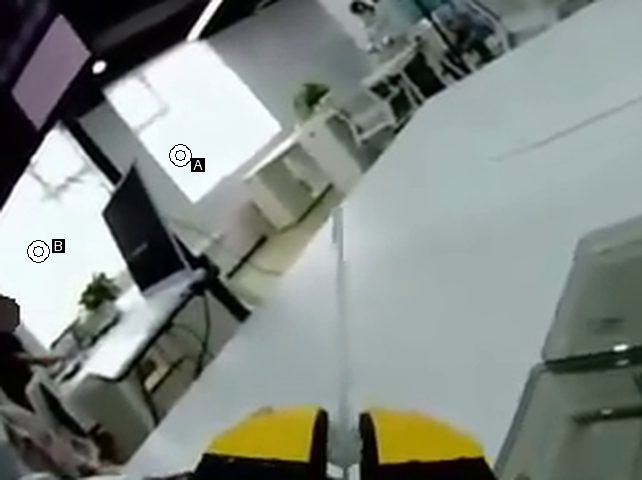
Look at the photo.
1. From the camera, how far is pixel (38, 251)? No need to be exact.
159 inches
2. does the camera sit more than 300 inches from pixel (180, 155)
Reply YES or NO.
NO
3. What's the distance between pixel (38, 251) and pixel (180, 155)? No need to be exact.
75 inches
